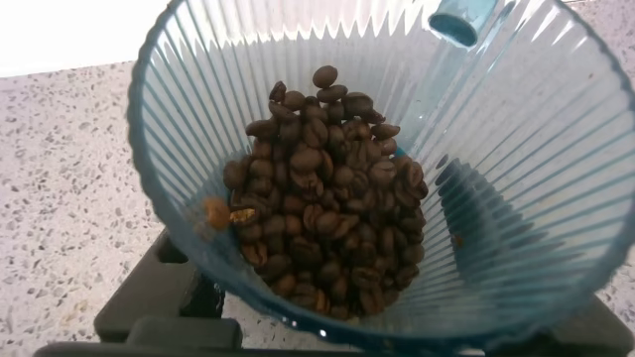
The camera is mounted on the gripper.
- depth to the point at [52, 138]: 175mm
- front-most of the point at [23, 333], the point at [73, 178]: the point at [23, 333]
- the point at [129, 177] depth (from camera): 169mm
- the point at [119, 113] distance to camera: 184mm
